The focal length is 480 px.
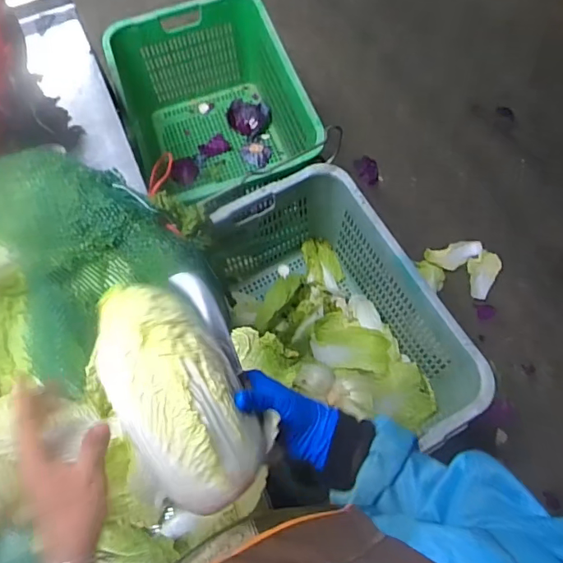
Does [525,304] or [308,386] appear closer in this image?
[308,386]

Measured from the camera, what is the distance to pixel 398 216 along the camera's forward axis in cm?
181.1

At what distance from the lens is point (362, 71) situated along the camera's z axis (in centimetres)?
218.3

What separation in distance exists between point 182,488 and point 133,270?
318 mm

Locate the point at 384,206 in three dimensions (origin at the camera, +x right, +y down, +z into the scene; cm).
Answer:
(39.4, -28.6, 185.3)

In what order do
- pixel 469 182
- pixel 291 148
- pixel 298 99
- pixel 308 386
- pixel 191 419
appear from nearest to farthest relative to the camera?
pixel 191 419
pixel 308 386
pixel 298 99
pixel 291 148
pixel 469 182

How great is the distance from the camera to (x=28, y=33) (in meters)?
1.015

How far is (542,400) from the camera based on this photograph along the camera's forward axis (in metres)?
1.357

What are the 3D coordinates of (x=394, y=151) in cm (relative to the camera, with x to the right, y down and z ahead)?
(41.4, -47.3, 176.4)

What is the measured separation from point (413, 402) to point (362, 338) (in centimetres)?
18.2

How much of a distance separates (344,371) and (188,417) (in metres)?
0.731

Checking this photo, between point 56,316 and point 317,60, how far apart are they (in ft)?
6.895

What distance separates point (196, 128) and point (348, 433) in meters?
1.301

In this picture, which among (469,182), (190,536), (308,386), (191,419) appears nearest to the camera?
(191,419)

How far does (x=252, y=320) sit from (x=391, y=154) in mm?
897

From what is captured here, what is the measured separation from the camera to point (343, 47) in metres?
2.238

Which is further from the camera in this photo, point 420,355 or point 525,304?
point 525,304

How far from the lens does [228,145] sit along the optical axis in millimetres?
1519

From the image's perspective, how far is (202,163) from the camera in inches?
58.94

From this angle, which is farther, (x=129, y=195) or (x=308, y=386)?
(x=308, y=386)

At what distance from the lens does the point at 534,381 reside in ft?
4.513

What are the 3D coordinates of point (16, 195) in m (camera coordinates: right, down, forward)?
(-0.329, -0.107, 0.601)

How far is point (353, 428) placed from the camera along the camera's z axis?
0.495 meters
